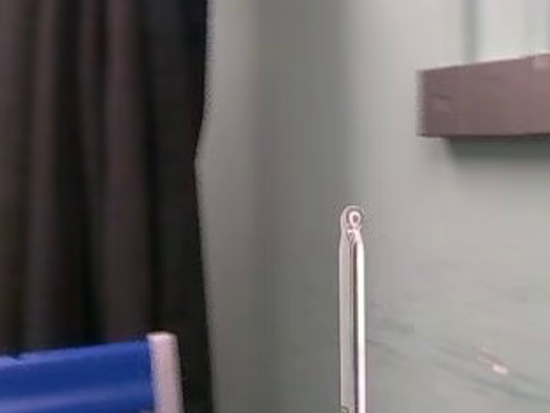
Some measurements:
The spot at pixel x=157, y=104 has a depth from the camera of 1.043 m.
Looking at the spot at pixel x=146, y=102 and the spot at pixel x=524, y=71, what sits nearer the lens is the spot at pixel x=524, y=71.
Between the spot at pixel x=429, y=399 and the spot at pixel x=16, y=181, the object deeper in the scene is the spot at pixel x=16, y=181.
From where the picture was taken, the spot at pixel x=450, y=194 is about 0.906 m away.
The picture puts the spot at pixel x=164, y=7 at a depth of 1.045 m.
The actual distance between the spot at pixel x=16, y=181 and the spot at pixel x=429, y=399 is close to 0.768 m.
